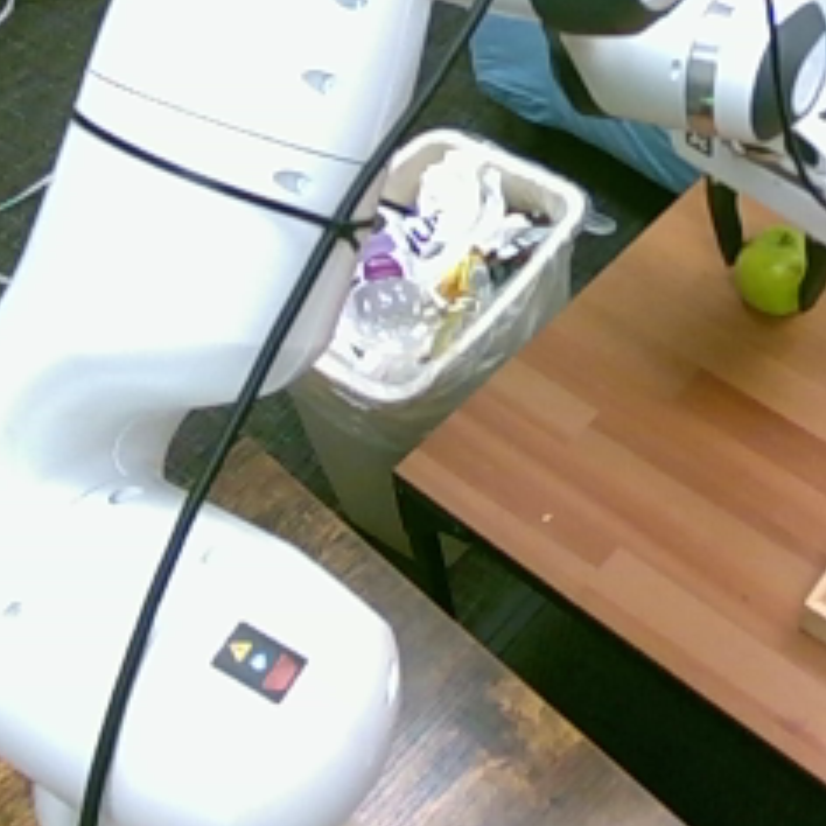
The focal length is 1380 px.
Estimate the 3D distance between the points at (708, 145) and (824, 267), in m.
0.135
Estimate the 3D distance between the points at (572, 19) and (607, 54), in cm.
38.2
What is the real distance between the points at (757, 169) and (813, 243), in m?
0.072
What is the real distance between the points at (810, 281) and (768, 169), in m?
0.103
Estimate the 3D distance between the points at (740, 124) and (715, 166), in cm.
21.3
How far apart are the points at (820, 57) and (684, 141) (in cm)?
23.1
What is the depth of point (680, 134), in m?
1.140
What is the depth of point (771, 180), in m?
1.070
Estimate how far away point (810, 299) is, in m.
1.122
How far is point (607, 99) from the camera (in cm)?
93.7
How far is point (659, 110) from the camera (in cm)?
92.6
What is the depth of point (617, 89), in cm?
92.7
